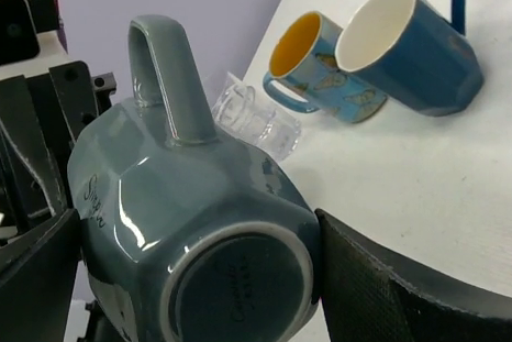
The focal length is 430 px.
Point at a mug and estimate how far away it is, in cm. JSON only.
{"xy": [399, 43], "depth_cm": 32.9}
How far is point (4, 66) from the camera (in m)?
0.259
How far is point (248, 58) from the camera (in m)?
0.909
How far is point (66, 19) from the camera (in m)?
0.776
